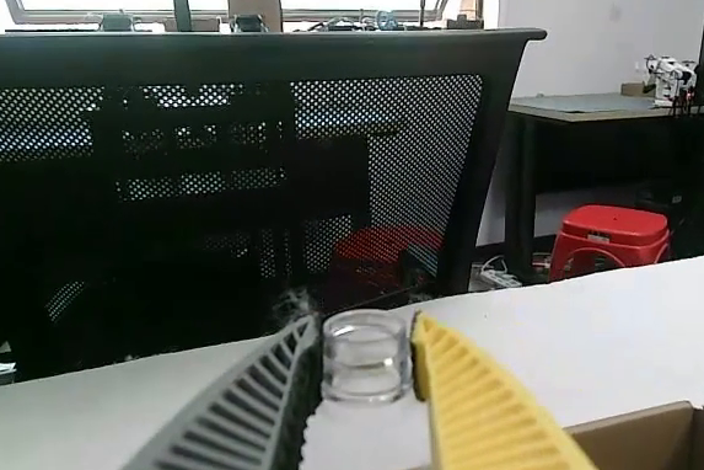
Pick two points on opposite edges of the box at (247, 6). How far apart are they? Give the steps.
Physical size ~ 16.7 cm
Endpoints: (227, 6), (279, 6)
Size in pixels = 279 - 227 = 52 px
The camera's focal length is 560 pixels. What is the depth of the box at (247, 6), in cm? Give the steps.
Depth = focal length * physical size / size in pixels = 560 * 16.7 / 52 = 179.8 cm
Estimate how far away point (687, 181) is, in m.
2.092
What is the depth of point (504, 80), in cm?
42.1
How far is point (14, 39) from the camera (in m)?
0.327
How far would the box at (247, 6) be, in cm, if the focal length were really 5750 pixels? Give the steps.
Depth = focal length * physical size / size in pixels = 5750 * 16.7 / 52 = 1846.6 cm
